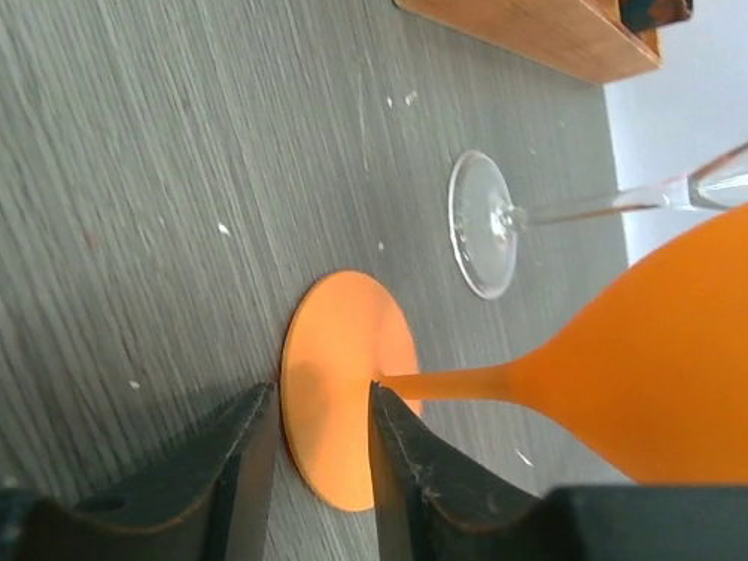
Is 20 mm more than the distance from the fingertips to the round disc at (x=350, y=336)?
=> no
lateral offset of the orange-brown compartmented wooden tray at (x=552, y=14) from the gripper fingers? I need it in mm.
=> right 105
What is the remaining forward travel for the fingers to reach the orange-brown compartmented wooden tray? I need it in mm. Digits only.
=> 199
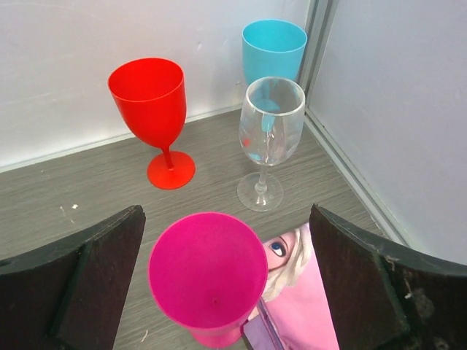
Is 240 mm more than the distance from the fingertips to the blue cup at (x=274, y=43)?
=> no
lateral offset of the stem at (x=166, y=151) from the gripper fingers? I need it in mm.
=> left 88
What is the remaining forward travel for the fingers to reach the stem at (x=166, y=151)? I need it in mm. Digits only.
=> 208
